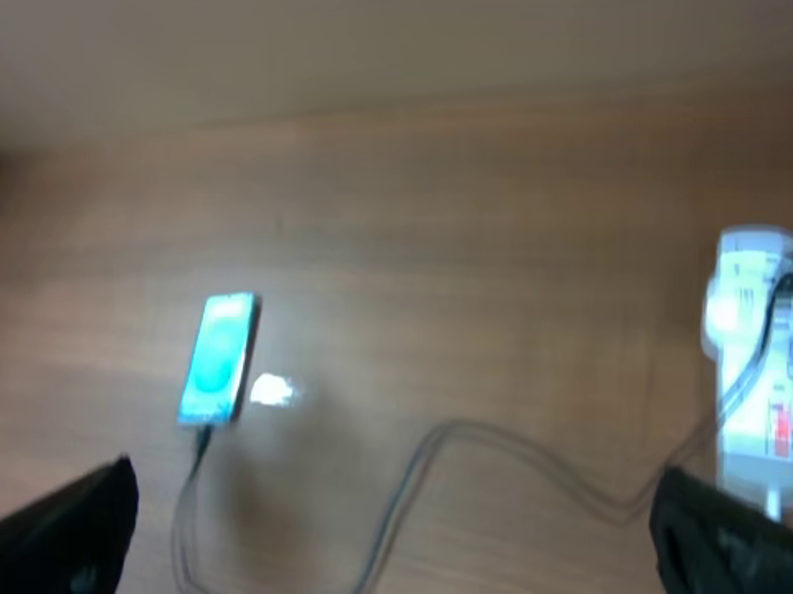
how far is the white adapter @ (x=775, y=472) off the gripper centerline, left or right? Reply in plain English. -> 26.5 cm to the right or so.
How far forward until the jaws are level with the white adapter @ (x=775, y=472)? Reply in plain English. -> Approx. 21.6 cm.
